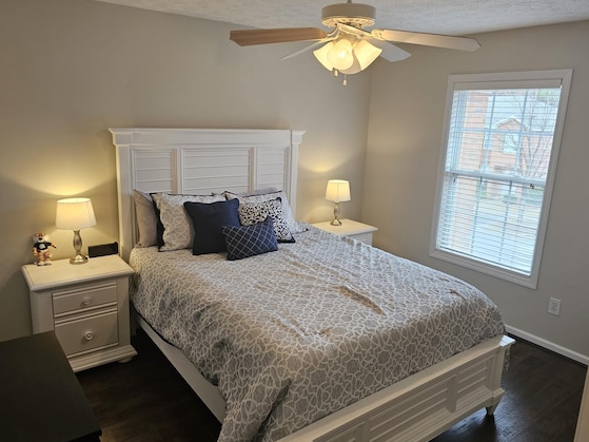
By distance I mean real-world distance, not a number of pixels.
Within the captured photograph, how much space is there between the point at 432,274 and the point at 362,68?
1334mm

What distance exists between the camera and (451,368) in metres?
2.33

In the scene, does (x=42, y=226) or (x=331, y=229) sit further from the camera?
(x=331, y=229)

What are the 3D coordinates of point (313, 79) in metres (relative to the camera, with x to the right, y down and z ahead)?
(0.18, -1.31, 4.15)

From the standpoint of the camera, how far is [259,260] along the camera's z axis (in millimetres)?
3028

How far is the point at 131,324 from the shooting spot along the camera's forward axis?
3.44 m

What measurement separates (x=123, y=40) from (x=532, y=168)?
3153 mm

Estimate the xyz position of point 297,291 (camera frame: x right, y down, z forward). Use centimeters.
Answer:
(2, 39, 252)

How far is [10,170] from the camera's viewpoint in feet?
9.50

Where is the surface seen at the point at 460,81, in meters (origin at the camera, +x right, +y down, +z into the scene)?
(1.41, -1.18, 3.78)

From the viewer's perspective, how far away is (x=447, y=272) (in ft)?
13.5

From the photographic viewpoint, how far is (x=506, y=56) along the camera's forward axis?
11.4 feet

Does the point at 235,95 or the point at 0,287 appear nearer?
the point at 0,287

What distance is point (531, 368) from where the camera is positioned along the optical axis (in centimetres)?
320

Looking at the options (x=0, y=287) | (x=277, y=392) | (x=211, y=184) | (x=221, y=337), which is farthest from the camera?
(x=211, y=184)

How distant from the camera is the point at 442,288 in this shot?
2.60m

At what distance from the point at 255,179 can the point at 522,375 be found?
2520 mm

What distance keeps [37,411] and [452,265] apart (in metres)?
3.51

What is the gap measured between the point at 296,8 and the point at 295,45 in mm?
966

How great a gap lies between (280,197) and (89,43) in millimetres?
1774

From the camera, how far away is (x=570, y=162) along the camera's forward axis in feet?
10.5

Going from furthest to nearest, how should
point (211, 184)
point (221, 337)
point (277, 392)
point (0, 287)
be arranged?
point (211, 184) → point (0, 287) → point (221, 337) → point (277, 392)

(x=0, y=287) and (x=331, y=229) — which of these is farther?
(x=331, y=229)
